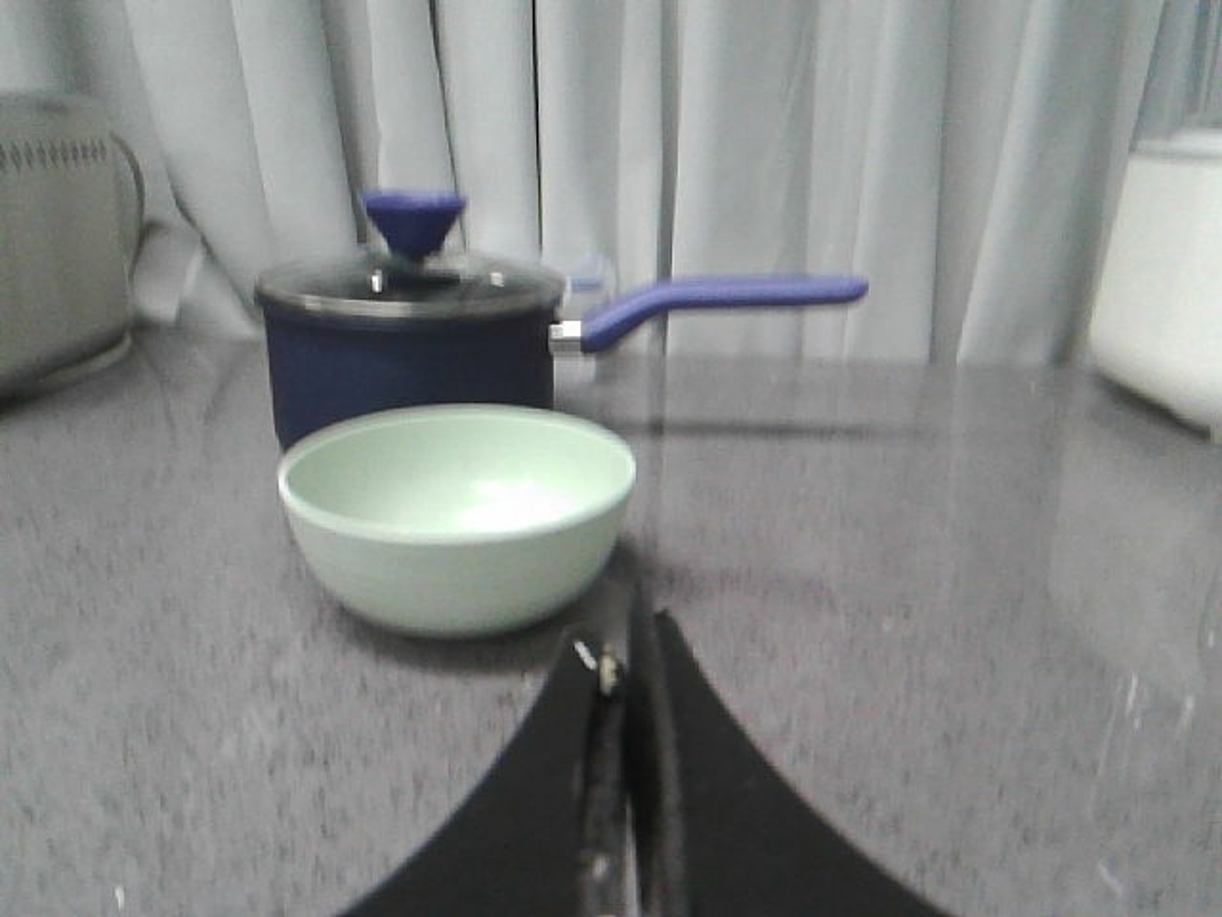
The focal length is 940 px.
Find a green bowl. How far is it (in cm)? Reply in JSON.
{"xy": [451, 520], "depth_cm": 41.4}
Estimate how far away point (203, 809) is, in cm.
26.1
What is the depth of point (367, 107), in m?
0.709
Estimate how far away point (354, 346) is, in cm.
45.7
